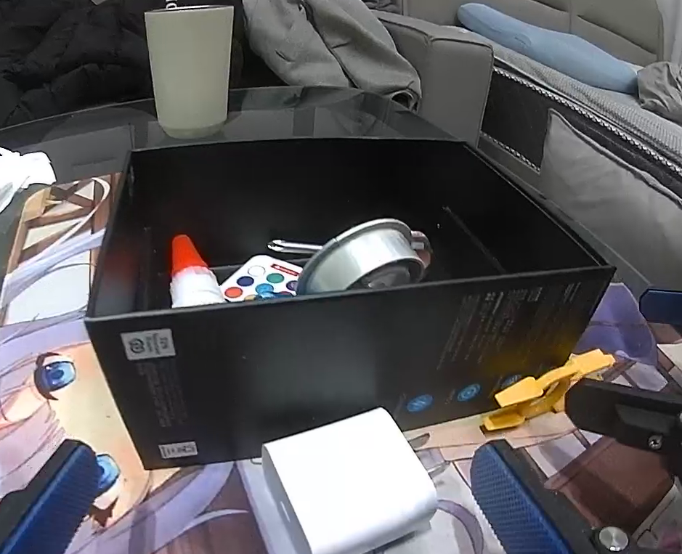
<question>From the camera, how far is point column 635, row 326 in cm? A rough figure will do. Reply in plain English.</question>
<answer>From the lens, point column 635, row 326 is about 24 centimeters away.</answer>
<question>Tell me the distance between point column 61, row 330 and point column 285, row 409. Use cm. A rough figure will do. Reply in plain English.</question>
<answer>Going straight from point column 61, row 330 to point column 285, row 409 covers 13 centimeters.</answer>
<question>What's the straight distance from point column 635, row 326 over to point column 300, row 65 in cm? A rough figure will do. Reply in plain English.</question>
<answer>The estimated distance from point column 300, row 65 to point column 635, row 326 is 78 centimeters.</answer>
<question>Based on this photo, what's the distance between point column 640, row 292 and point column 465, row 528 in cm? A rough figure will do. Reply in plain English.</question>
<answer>The actual distance between point column 640, row 292 and point column 465, row 528 is close to 24 centimeters.</answer>
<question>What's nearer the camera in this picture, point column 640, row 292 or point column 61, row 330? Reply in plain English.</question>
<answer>Comparing how far point column 640, row 292 and point column 61, row 330 are from the camera, the nearer is point column 61, row 330.</answer>
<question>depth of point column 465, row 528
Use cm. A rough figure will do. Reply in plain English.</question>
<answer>The estimated depth of point column 465, row 528 from the camera is 13 centimeters.</answer>
